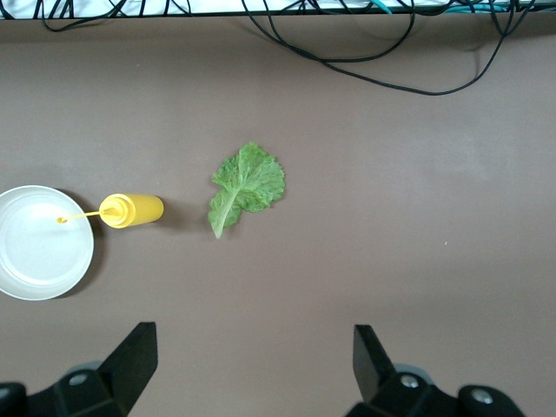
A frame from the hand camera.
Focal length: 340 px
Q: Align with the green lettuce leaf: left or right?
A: left
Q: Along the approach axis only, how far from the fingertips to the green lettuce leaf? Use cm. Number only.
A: 43.5
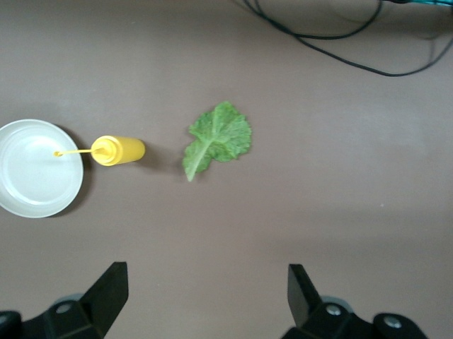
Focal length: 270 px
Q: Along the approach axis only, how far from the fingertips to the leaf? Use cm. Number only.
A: 40.2
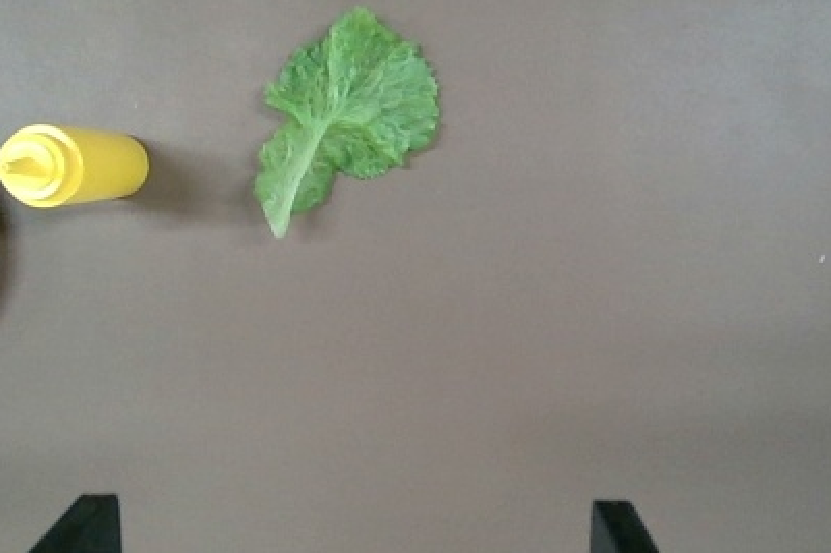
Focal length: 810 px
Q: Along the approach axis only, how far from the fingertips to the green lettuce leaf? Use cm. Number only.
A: 43.6
